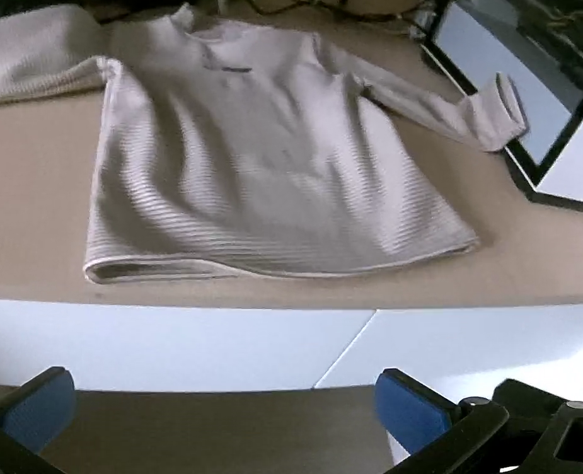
From the surface at x=316, y=115, how far is the surface at x=397, y=135? Answer in centimeters. Leave out the unit.

9.0

From the surface at x=471, y=316, how far is the surface at x=449, y=174? Answer in centimeters. Leave out the unit.

17.4

From the surface at x=145, y=355, how far is the surface at x=386, y=263? Answer in centimeters. Leave out the unit.

20.3

How far from the camera would you say the surface at x=397, y=135 is? Answer in centimeters. Leave out the unit.

44.3

distance camera the surface at x=386, y=263
Answer in centimeters. Leave out the unit.

35.9

